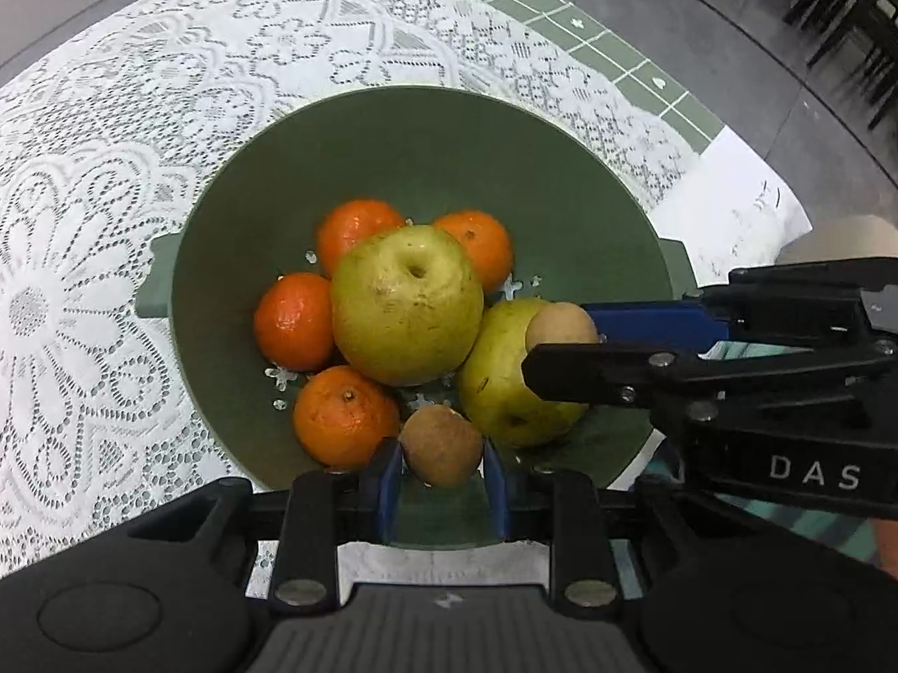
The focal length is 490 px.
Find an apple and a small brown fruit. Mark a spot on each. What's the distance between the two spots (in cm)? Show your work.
Apple: pixel (406, 292), depth ≈ 17.1 cm
Small brown fruit: pixel (439, 441), depth ≈ 15.0 cm
Offset across the image ≈ 4.9 cm
Depth offset = 17.1 − 15.0 = 2.1 cm
Total distance = √(offset across the image² + depth offset²) = √(4.9² + 2.1²) = 5.3 cm
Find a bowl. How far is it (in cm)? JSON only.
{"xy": [432, 152], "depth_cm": 24.0}
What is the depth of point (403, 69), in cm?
33.2
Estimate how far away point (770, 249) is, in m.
0.33
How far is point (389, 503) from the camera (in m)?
0.11
